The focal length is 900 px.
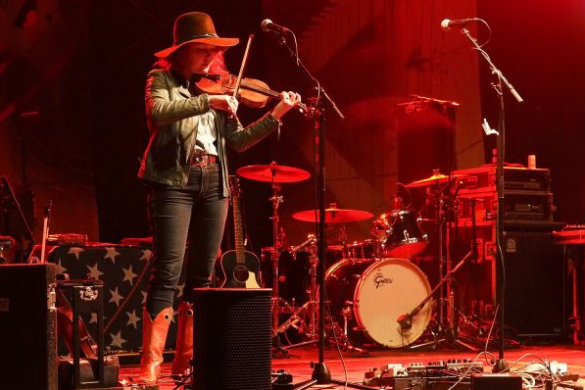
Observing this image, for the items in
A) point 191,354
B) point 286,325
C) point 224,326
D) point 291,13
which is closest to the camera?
point 224,326

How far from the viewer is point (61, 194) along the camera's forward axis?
705 cm

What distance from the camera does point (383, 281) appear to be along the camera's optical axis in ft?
23.9

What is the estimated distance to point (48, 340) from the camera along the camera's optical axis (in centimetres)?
356

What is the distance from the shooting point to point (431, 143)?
8.09 metres

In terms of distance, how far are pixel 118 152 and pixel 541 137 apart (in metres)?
4.01

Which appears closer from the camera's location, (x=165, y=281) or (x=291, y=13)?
(x=165, y=281)

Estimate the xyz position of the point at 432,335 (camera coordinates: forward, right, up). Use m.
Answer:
(7.36, 1.15, -1.15)

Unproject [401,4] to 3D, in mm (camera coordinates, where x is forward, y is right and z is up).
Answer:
(8305, 1007, 1765)

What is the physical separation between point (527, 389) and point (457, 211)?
3.15m

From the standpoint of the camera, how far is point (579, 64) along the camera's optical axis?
853 cm

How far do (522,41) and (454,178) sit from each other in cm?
197

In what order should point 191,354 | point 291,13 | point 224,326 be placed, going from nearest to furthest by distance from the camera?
point 224,326, point 191,354, point 291,13

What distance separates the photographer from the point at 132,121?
741 centimetres

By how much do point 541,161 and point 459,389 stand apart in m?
4.72

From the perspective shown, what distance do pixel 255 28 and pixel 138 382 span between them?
4.69 meters

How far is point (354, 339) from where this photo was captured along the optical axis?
7379 mm

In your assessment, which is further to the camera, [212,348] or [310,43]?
[310,43]

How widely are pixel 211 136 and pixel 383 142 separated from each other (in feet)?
13.9

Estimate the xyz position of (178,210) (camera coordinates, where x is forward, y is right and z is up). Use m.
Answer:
(4.00, -0.51, -0.07)

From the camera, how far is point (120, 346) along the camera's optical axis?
5906 mm

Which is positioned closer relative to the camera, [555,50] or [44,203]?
[44,203]

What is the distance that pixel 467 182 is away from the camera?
7598 millimetres
